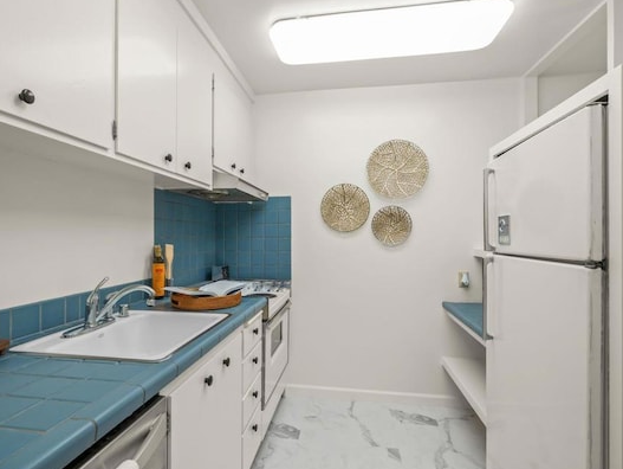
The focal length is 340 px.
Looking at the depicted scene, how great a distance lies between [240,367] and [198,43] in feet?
5.18

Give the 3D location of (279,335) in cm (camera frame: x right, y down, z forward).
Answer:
(-23, 69, 234)

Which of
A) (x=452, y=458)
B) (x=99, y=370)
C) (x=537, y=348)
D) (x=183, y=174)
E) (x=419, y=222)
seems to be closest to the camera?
(x=99, y=370)

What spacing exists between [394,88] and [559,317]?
6.58ft

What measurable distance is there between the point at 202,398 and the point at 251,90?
2256mm

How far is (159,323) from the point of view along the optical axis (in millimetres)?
1442

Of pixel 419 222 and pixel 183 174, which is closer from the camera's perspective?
pixel 183 174

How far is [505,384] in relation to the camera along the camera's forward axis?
4.87ft

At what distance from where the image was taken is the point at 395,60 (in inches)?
87.1

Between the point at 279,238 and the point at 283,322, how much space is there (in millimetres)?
654

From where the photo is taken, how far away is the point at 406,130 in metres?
2.58

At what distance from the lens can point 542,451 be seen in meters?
1.22

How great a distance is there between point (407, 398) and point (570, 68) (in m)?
2.49

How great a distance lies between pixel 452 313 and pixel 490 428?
80 cm

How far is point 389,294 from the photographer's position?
259 centimetres

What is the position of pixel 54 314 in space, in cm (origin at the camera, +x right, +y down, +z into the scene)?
(-93, 29, 119)

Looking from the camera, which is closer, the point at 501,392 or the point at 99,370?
the point at 99,370

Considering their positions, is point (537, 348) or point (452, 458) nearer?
point (537, 348)

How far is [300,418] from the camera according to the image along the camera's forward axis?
233cm

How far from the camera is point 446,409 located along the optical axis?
2509 mm

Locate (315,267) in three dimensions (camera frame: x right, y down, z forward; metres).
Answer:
(0.02, 0.25, 2.66)

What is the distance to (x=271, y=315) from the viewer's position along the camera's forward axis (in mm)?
2015

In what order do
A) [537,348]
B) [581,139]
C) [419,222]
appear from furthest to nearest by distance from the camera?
[419,222], [537,348], [581,139]
